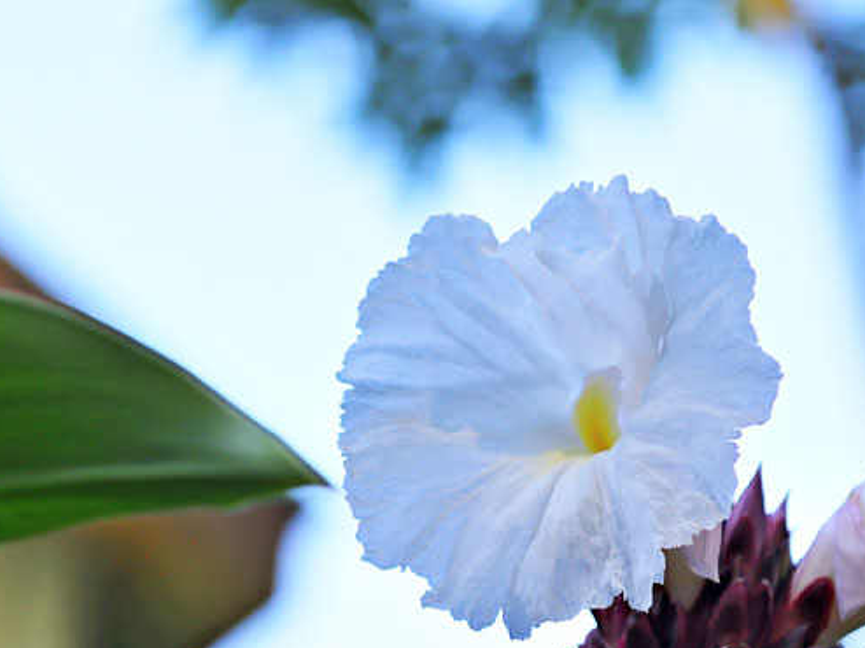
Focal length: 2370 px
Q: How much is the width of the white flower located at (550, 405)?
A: Probably around 7.7 cm.
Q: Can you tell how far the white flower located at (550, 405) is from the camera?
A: Depth: 39.7 cm.
